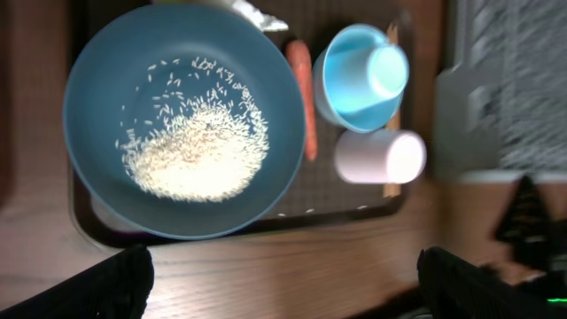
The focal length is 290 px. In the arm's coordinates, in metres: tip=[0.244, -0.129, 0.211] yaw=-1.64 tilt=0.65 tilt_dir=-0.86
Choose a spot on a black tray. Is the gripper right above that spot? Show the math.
Black tray: at (323, 200)
Where the gripper would land: (180, 190)
Offset right in the picture ≈ 0.177 m
Offset up in the picture ≈ -0.023 m
Picture right, in the arm's axes = (cos(yaw), sin(yaw)) = (cos(-1.64), sin(-1.64)) = (-0.069, -0.998)
Picture up, in the arm's axes = (-sin(yaw), cos(yaw)) = (0.998, -0.069)
Move = offset right × picture right + offset up × picture up = 0.177 × (-0.069, -0.998) + (-0.023) × (0.998, -0.069) = (-0.035, -0.175) m
Goal = tip + move = (0.244, -0.129) + (-0.035, -0.175) = (0.209, -0.304) m
Distance to move = √((-0.035)² + (-0.175)²) = 0.178 m
Lined up (within 0.02 m)? 0.178 ≥ 0.02, so no
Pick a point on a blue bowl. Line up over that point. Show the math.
Blue bowl: at (168, 32)
Where the gripper would land: (180, 190)
Offset right in the picture ≈ -0.014 m
Offset up in the picture ≈ 0.145 m
Picture right, in the arm's axes = (cos(yaw), sin(yaw)) = (cos(-1.64), sin(-1.64)) = (-0.069, -0.998)
Picture up, in the arm's axes = (-sin(yaw), cos(yaw)) = (0.998, -0.069)
Move = offset right × picture right + offset up × picture up = -0.014 × (-0.069, -0.998) + 0.145 × (0.998, -0.069) = (0.146, 0.004) m
Goal = tip + move = (0.244, -0.129) + (0.146, 0.004) = (0.390, -0.125) m
Distance to move = √(0.146² + 0.004²) = 0.146 m
Lined up to begin with (within 0.02 m)? 0.146 ≥ 0.02, so no
